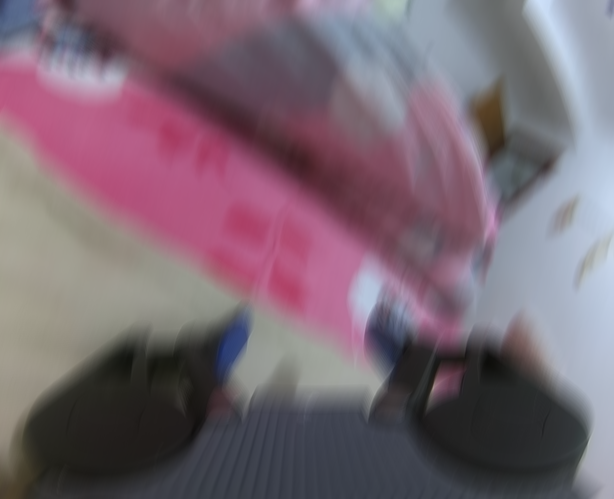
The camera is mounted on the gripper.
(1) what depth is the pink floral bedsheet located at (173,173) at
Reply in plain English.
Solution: Maybe 21.7 cm.
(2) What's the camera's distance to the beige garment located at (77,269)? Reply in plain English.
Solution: I'd estimate 9.9 cm.
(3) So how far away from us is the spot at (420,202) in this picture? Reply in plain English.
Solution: 52.1 cm, roughly.
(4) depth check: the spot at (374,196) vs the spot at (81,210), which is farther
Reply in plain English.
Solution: The spot at (374,196) is the more distant one.
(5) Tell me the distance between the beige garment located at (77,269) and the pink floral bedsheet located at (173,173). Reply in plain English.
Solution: About 14.0 cm.
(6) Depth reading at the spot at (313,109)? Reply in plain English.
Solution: Approximately 35.1 cm.
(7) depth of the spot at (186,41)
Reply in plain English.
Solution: 24.4 cm or so.
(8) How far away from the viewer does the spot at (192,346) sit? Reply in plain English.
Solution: That's 8.9 cm.
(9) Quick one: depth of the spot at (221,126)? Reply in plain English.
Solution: Approximately 36.2 cm.
